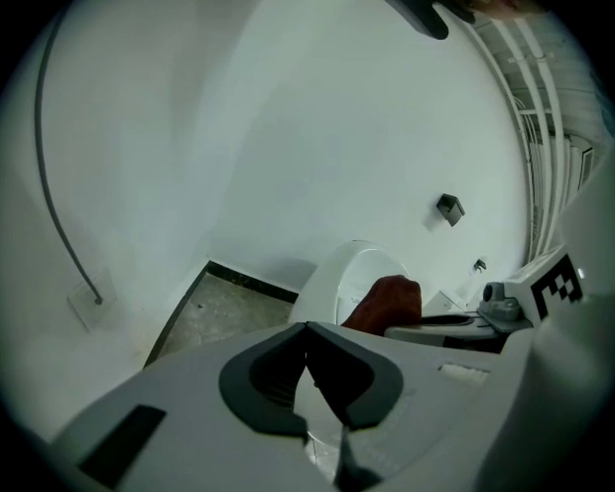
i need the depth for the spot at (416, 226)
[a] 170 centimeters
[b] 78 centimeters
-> [b]
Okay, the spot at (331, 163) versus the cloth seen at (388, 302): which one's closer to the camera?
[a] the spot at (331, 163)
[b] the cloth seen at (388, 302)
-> [b]
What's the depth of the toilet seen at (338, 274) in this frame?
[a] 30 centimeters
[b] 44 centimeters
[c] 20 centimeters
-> [b]
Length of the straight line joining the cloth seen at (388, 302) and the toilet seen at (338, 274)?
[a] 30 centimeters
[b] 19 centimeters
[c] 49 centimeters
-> [a]
